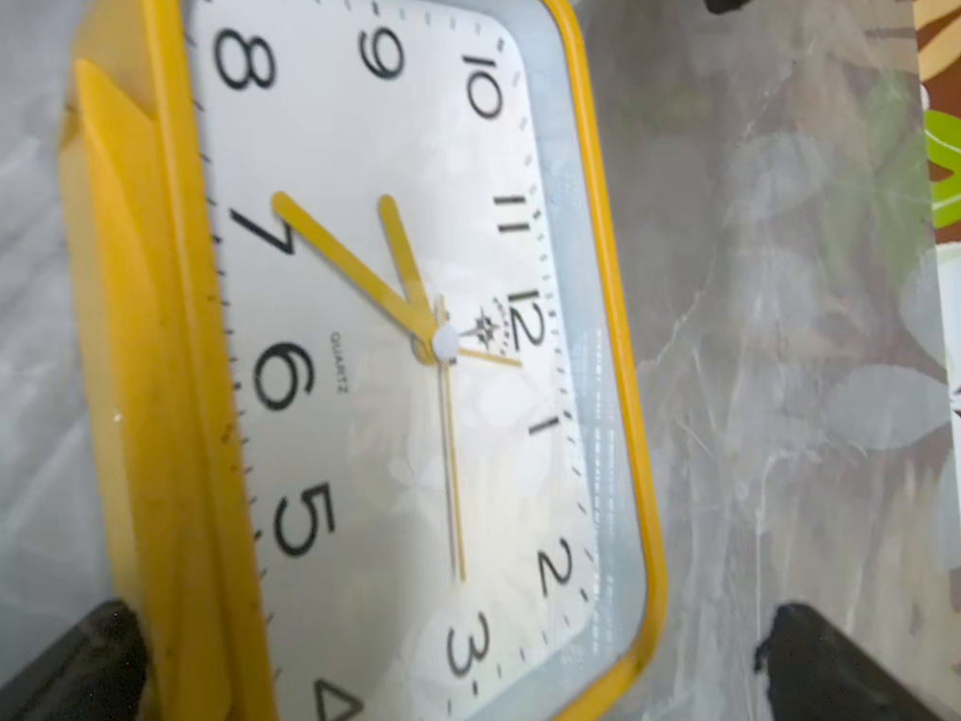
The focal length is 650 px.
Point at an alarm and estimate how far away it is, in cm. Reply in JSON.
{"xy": [356, 351], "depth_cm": 11.2}
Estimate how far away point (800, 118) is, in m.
0.34
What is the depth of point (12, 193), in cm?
10.8
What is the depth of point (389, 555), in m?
0.11
